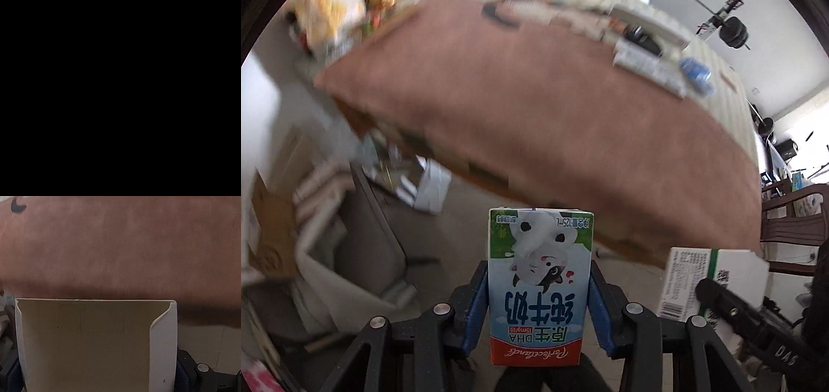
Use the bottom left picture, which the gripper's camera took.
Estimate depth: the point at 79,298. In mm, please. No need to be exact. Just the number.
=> 285
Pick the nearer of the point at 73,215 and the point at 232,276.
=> point at 232,276
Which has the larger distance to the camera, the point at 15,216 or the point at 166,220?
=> point at 15,216
